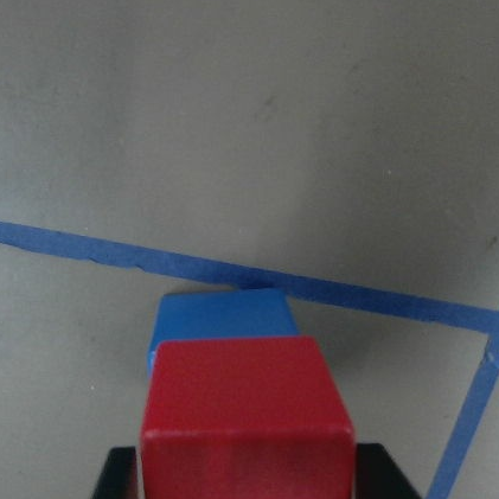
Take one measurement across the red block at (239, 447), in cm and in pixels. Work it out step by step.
Physical span ≈ 4.8 cm
Opposite edges: (141, 447), (353, 447)
Span in the image = 353 - 141 = 212 px
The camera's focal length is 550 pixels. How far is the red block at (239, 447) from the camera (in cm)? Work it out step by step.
Depth = focal length · physical span / span in the image = 550 · 4.8 / 212 = 12.5 cm
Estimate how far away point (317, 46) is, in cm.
19.0
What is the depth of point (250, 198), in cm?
20.7
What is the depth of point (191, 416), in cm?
13.0
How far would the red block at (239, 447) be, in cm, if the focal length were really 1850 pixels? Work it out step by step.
Depth = focal length · physical span / span in the image = 1850 · 4.8 / 212 = 41.9 cm
